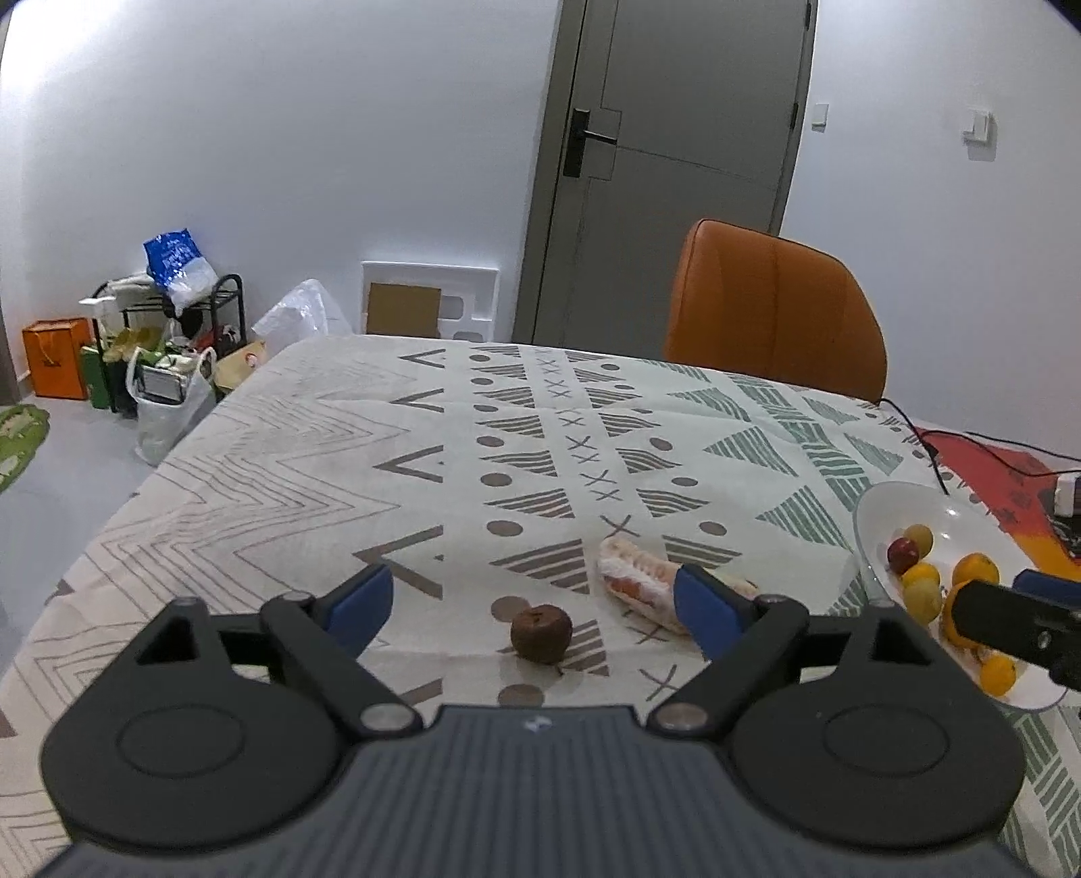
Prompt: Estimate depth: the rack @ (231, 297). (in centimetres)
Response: Approx. 143.9 centimetres.

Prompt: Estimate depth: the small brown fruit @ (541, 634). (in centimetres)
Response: Approx. 19.3 centimetres.

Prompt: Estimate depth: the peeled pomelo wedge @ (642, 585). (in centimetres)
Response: Approx. 22.4 centimetres.

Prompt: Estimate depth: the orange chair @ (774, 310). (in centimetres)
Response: Approx. 76.5 centimetres.

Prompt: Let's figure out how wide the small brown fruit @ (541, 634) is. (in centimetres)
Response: Approx. 2.6 centimetres.

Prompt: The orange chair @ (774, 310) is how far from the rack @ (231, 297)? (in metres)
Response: Approx. 1.626 metres.

